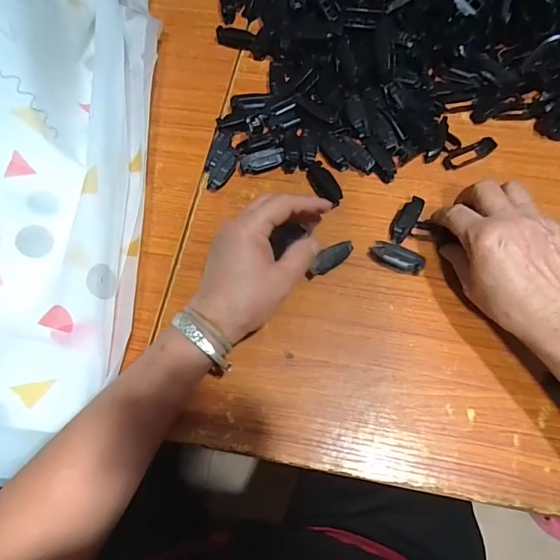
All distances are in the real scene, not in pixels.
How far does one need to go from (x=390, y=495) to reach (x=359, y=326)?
0.658 feet

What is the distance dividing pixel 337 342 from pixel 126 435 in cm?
18.3

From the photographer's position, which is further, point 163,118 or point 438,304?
point 163,118

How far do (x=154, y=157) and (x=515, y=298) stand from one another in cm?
36.8

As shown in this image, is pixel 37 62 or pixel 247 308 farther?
pixel 37 62

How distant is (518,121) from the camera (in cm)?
44.5

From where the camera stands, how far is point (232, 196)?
1.380 feet

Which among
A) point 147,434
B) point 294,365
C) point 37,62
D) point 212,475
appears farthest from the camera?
point 212,475

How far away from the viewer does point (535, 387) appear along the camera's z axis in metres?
0.343

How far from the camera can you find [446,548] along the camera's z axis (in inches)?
16.09

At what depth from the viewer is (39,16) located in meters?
0.414

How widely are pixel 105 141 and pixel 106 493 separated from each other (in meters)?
0.315

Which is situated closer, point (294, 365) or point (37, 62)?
point (294, 365)

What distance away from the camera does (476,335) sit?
0.365 m

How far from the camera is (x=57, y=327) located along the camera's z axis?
1.142ft

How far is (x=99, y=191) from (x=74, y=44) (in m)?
0.204

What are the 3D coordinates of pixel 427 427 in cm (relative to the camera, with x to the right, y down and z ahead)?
(12.2, 12.1, 33.6)

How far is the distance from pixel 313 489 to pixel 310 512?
2.3 cm

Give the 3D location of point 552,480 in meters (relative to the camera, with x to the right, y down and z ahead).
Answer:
(0.211, 0.155, 0.316)

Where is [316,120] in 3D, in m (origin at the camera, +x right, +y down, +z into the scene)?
(0.039, -0.168, 0.430)

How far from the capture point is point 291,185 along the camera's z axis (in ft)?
1.387

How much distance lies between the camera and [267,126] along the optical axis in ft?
1.422

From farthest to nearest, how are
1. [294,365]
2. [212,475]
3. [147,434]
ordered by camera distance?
1. [212,475]
2. [294,365]
3. [147,434]
